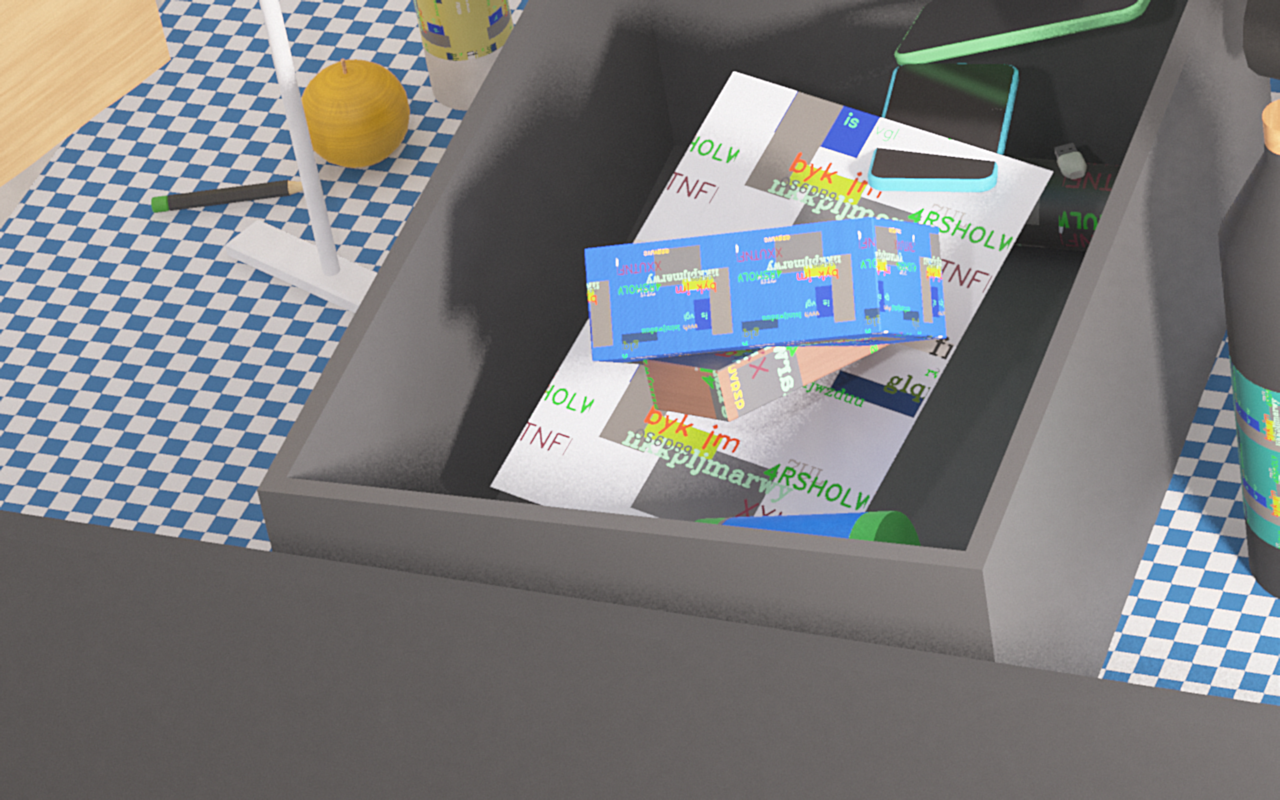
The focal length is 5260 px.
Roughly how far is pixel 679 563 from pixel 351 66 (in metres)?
0.718

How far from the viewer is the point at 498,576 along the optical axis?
9.091 ft

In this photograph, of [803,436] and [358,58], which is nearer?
[803,436]

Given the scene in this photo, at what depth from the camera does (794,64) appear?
3.258 metres

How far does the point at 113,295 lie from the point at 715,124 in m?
0.463

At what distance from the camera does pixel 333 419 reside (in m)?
2.845

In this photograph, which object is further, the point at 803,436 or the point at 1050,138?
the point at 1050,138

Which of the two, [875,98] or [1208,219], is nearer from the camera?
[1208,219]

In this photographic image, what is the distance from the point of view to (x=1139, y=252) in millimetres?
2900

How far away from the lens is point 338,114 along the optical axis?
10.907 ft

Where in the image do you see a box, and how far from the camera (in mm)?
(767, 290), 2805 mm

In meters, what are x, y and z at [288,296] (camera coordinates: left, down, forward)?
(0.219, -0.064, 3.275)

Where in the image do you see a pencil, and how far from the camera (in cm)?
[225,195], 335.2 cm

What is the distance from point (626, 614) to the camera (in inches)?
103.01

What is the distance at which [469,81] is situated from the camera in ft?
11.101

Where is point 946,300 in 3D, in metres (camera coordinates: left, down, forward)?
(-0.172, -0.056, 2.943)

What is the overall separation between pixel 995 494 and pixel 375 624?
0.325 metres

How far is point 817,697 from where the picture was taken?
2584 mm

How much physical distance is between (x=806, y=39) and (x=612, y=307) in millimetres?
447
